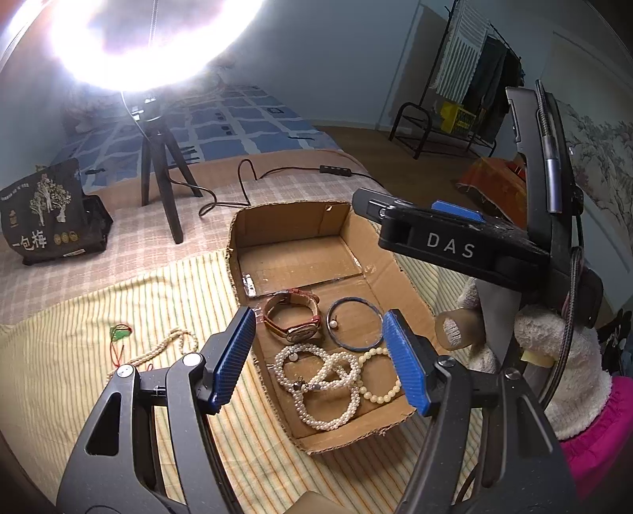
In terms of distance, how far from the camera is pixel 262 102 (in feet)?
3.03

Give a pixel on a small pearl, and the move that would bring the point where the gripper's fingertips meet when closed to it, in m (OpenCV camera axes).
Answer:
(333, 324), offset (0.018, 0.047, 0.128)

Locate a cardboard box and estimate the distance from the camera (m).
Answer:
(317, 237), 0.350 m

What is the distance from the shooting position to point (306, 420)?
179 mm

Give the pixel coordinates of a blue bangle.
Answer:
(356, 324)

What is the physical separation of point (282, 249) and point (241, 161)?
10.41 inches

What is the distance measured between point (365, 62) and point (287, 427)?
2044mm

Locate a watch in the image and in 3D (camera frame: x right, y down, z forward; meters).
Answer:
(295, 316), at (-0.024, 0.074, 0.261)

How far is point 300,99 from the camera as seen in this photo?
1.49 meters

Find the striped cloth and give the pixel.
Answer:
[99, 316]

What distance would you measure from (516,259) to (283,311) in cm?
23.1

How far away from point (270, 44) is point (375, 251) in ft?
5.01

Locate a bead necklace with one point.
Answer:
[166,346]

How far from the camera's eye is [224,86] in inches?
31.85

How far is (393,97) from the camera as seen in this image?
1.76 m

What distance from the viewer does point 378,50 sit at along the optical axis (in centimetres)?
136.7

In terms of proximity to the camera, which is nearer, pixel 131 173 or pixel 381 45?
pixel 131 173

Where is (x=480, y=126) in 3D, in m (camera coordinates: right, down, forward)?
(1.638, -1.227, 1.804)

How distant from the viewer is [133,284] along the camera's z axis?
23.5cm

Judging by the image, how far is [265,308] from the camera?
243mm

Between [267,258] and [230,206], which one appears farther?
[230,206]

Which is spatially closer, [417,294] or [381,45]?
[417,294]

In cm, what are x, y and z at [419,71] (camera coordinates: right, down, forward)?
(92.2, -159.6, 161.1)
